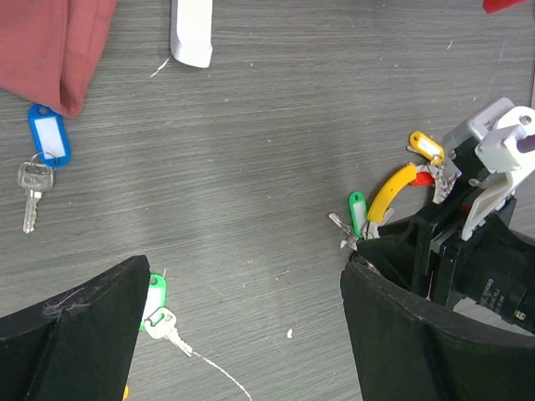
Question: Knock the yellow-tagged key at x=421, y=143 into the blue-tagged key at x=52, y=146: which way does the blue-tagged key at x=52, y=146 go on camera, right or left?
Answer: Left

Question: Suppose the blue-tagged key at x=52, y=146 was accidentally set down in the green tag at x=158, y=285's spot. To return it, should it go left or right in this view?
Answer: Left

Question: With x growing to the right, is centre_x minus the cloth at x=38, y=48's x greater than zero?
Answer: Yes

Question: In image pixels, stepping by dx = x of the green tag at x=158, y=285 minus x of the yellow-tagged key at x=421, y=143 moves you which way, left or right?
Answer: Left

